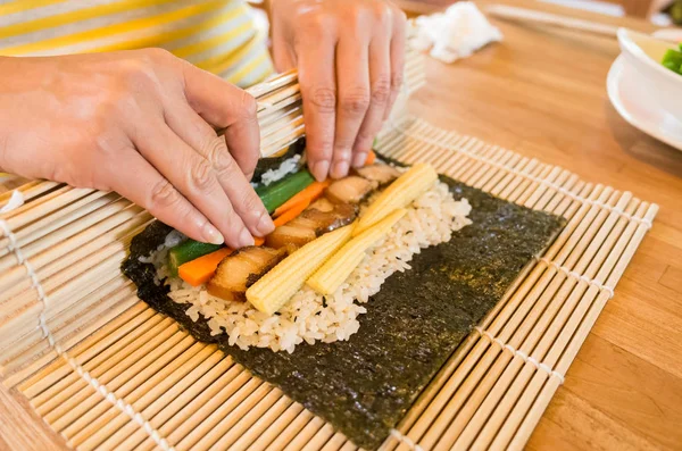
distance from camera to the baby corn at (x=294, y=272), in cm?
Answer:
37.0 cm.
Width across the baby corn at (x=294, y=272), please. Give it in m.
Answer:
0.016 m.
